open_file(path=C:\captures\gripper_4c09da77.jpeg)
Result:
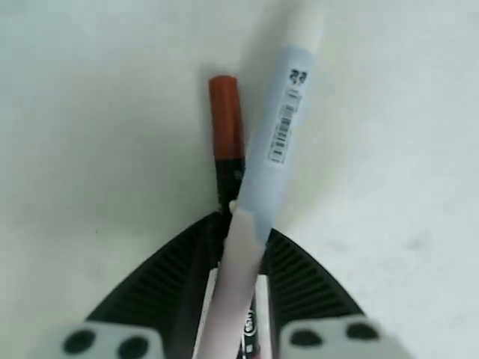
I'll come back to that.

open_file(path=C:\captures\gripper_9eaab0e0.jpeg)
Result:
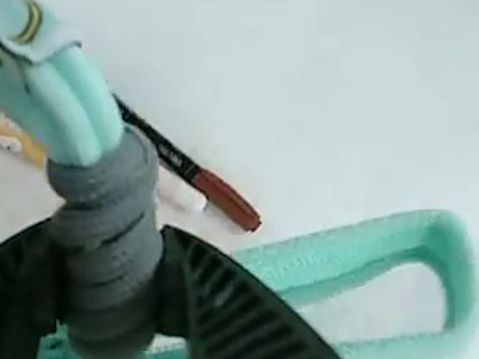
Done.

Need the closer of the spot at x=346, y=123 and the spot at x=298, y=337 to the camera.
spot at x=298, y=337
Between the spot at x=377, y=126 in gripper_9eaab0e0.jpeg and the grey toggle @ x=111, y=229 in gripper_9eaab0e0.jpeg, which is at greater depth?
spot at x=377, y=126 in gripper_9eaab0e0.jpeg
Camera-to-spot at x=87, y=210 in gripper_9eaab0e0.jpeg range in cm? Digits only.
12.0
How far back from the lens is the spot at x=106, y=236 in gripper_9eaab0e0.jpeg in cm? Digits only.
12.0
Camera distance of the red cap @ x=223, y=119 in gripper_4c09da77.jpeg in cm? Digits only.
11.4
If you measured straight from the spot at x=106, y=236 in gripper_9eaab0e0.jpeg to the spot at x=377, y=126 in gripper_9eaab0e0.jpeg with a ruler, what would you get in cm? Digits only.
31.6
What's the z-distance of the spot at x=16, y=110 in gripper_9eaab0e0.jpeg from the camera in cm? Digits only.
11.4
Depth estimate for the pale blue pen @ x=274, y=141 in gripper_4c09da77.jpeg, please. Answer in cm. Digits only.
10.6
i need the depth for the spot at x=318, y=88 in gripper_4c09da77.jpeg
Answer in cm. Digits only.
11.6
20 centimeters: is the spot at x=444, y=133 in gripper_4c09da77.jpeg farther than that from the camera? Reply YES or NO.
NO
